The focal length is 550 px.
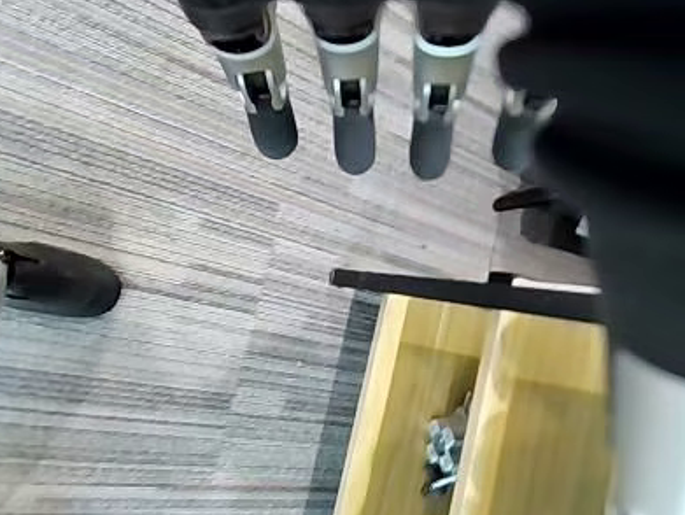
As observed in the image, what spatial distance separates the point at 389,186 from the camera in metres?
0.785

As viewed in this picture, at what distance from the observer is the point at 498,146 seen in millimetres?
148

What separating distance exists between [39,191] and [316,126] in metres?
0.309

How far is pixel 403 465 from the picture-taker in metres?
0.688

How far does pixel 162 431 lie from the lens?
66.8cm

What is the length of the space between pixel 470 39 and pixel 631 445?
8.8cm

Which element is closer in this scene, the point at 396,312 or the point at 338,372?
the point at 396,312

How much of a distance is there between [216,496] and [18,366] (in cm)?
26.3

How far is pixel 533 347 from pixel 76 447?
48.6 cm

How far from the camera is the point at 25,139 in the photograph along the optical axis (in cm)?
59.3

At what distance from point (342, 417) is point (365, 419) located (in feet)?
0.348

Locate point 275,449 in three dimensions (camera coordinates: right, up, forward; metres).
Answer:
(-0.081, -0.246, 0.731)

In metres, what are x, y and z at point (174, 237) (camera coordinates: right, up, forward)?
(-0.185, 0.023, 0.659)

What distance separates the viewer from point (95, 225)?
2.048 feet

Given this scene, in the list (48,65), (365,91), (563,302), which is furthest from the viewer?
(48,65)

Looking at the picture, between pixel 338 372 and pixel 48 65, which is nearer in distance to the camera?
pixel 48 65

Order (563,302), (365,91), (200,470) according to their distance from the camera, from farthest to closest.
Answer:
(200,470), (563,302), (365,91)

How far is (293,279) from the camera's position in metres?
0.727

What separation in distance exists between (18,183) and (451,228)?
1.777 ft

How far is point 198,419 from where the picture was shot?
68.6 cm

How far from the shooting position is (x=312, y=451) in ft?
2.476

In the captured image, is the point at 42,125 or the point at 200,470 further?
the point at 200,470

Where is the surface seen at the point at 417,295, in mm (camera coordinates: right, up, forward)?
(81, -41, 580)
